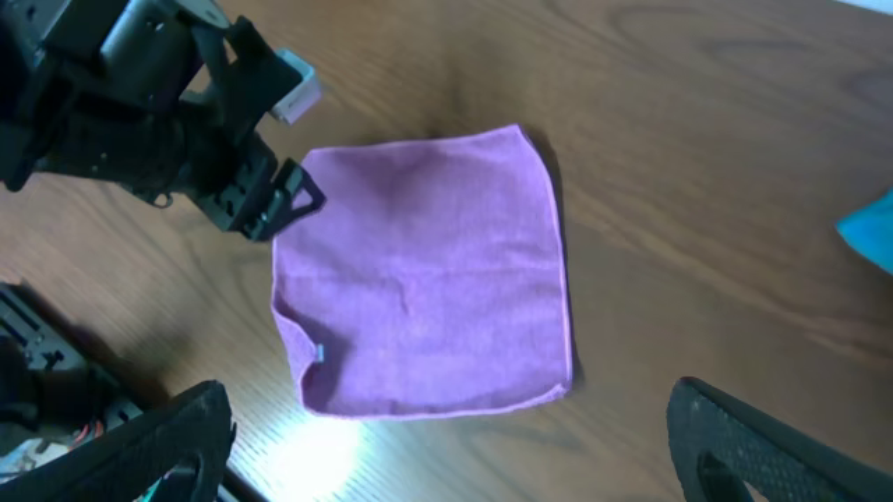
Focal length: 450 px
Prompt: 50 cm of clearance, enough for the purple cloth? (Y/N)
Response: Y

Prompt: What distance is the purple cloth from the camera at? Report lengths in cm.
Response: roughly 45.7 cm

